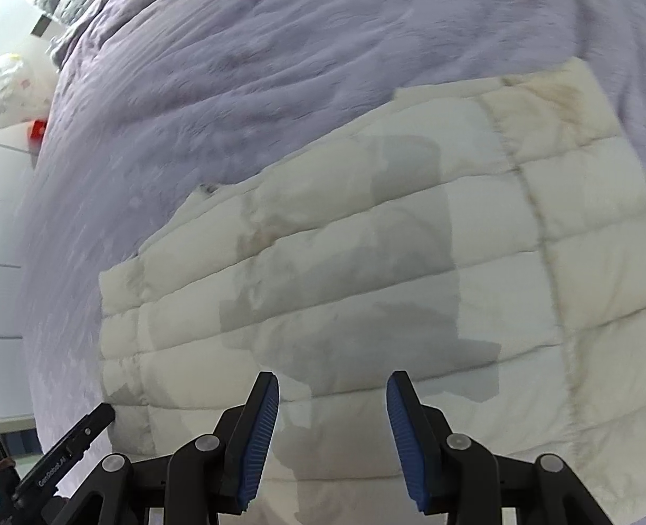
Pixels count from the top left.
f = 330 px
I'd like the distance from the camera to the cream quilted jacket near (x=392, y=267). (in millimetres)
172
Guess how far the surface at (x=565, y=156) is from the lens. (in millimetres)
134
Give the depth of the surface at (x=496, y=323) relative to the camera. (in millimetres)
145
Looking at this photo, what's the depth of the surface at (x=135, y=288) (millimetres)?
251
How far is the surface at (x=86, y=374) from me, looking through this camera (millimetres)?
373
For the log: distance between the surface at (x=565, y=156) and the cream quilted jacket near (x=392, y=267) (millimetres)?
120
